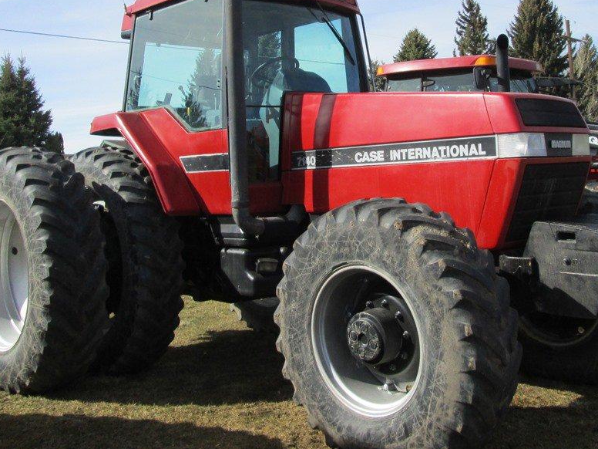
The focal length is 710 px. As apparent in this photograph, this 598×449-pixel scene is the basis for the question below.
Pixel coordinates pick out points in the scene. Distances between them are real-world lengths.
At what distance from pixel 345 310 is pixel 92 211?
1794mm

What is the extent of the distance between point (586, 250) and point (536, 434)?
3.42 feet

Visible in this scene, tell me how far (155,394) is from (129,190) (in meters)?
1.36

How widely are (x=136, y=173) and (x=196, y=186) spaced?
0.51 metres

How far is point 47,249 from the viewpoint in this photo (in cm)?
438

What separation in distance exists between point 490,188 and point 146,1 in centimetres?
310

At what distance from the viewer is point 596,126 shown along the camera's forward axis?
7825mm

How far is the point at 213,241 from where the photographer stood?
498cm

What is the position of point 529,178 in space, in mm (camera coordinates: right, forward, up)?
(1194, 3673, 238)

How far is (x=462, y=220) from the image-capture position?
12.5 feet

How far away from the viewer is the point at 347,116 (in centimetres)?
412

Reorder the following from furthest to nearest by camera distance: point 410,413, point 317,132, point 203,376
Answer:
point 203,376 → point 317,132 → point 410,413

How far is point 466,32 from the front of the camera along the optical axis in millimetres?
50369

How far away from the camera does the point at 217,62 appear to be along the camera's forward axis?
15.4 ft

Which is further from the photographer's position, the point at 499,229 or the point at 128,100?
the point at 128,100

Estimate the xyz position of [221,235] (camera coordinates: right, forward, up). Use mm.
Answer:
(-524, 4858, -75)

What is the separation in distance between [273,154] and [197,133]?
0.56m

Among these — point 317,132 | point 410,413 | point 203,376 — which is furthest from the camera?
point 203,376

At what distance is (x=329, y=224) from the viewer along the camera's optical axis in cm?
365

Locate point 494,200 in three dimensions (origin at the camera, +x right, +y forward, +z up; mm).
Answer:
(1009, 3661, 125)

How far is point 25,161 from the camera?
4.74 metres

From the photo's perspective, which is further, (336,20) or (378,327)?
(336,20)
